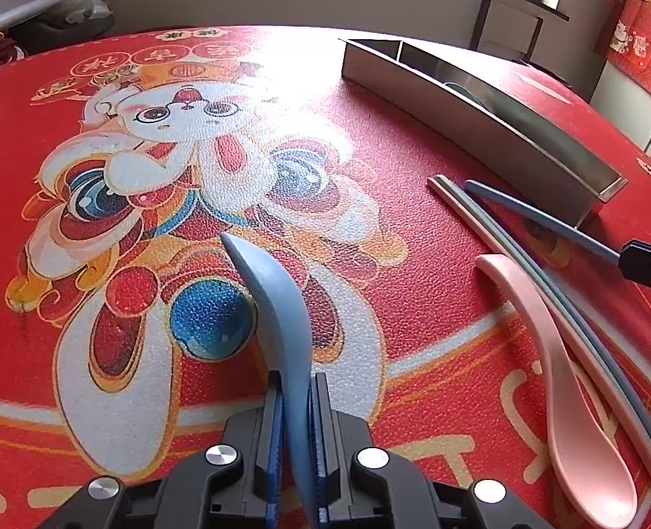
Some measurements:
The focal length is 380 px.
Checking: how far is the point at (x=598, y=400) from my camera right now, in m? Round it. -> It's about 0.14 m away.
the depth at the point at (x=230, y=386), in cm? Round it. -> The camera is 13 cm from the point at (x=230, y=386).
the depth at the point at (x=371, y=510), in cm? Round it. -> The point at (x=371, y=510) sits about 6 cm away.
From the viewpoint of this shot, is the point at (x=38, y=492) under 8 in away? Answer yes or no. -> Yes
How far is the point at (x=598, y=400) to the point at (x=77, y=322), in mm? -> Roughly 242 mm in a straight line.
